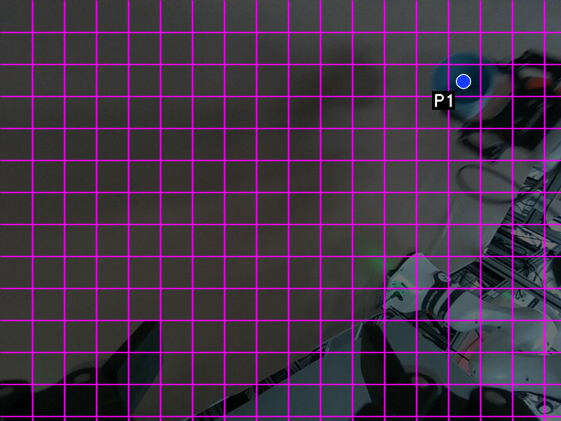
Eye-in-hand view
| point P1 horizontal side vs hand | Right |
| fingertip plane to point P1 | 12.1 in |
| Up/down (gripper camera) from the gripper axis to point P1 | Up |
